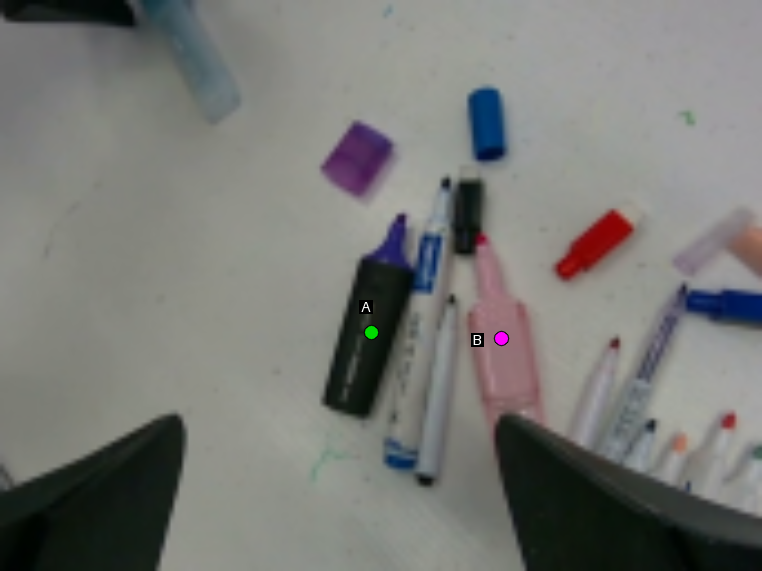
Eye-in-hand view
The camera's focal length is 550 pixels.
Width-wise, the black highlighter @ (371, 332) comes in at 0.03 m.
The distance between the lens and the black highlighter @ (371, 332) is 0.25 m.
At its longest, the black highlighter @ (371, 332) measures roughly 0.10 m.
